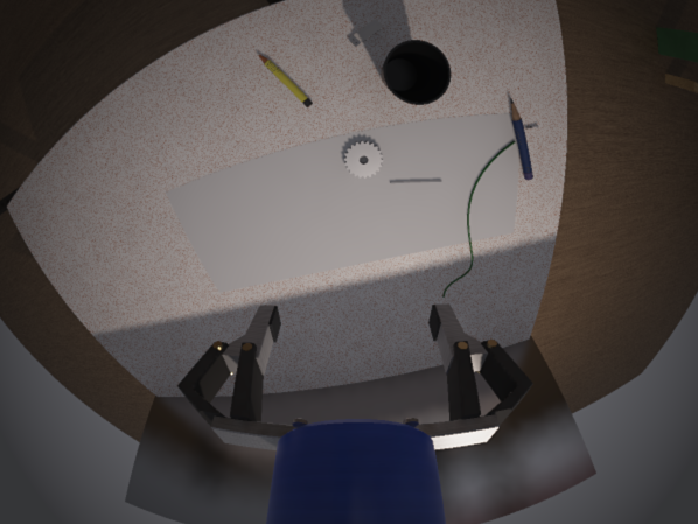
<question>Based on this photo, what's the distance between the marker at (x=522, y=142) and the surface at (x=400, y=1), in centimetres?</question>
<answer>Approx. 27.8 centimetres.</answer>
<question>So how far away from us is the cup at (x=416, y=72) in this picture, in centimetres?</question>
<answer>Approx. 32.1 centimetres.</answer>
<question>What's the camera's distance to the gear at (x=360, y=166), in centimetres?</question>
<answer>Approx. 39.4 centimetres.</answer>
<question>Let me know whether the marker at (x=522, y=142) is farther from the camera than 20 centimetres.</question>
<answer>Yes.</answer>
